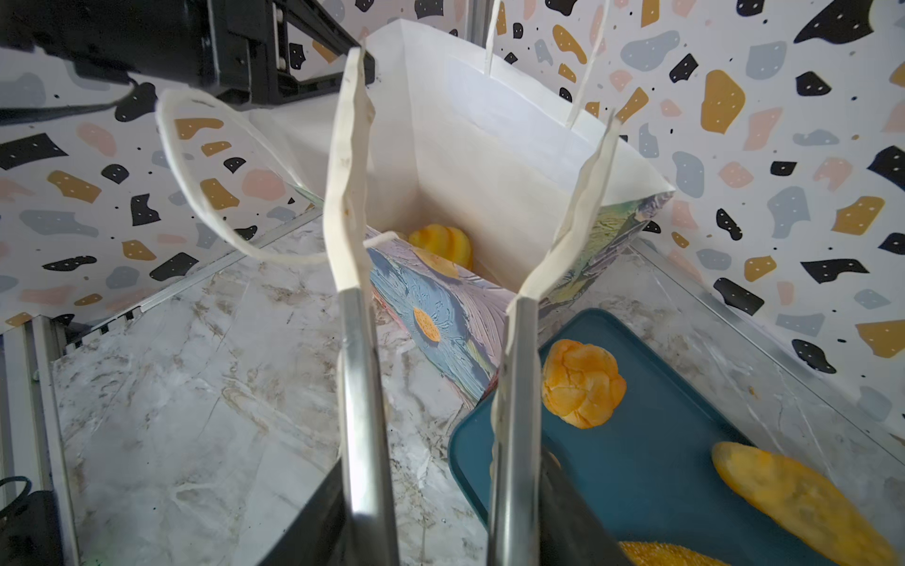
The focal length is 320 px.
how far sideways is the knotted roll at (582, 382) from the tool tip
(a) left 14.6 cm
(b) right 14.6 cm
Answer: (b) right 14.6 cm
Tell me whether the dark blue tray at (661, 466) is left or right of the end effector.
(a) right
(b) left
Answer: (a) right
Which way must you shift to be aligned with the long roll at (802, 500): left or right?
(a) left
(b) right
Answer: (b) right
